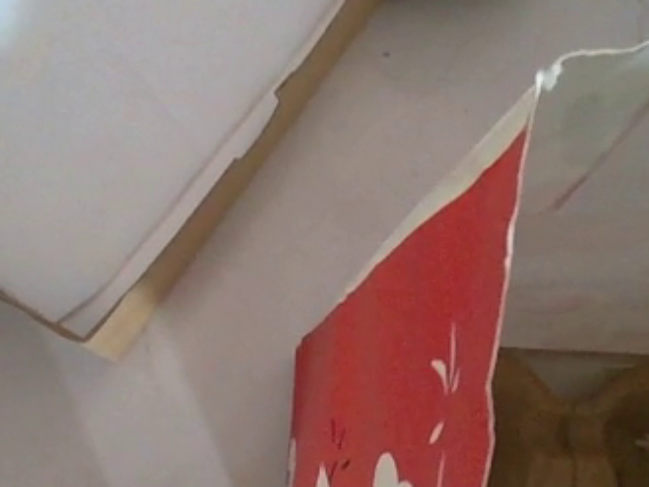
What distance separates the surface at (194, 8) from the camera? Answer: Approx. 341 mm
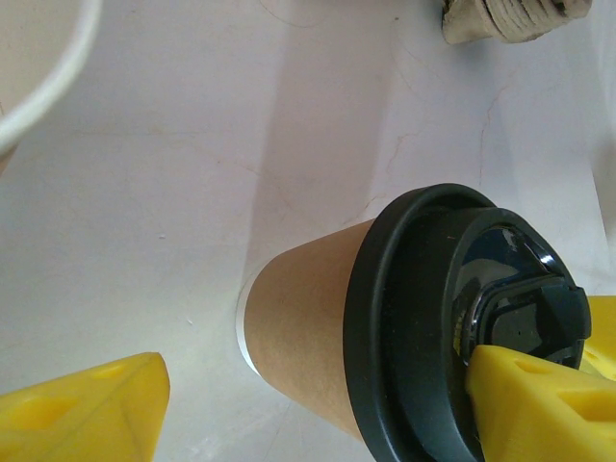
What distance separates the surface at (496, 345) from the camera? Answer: Approx. 94 mm
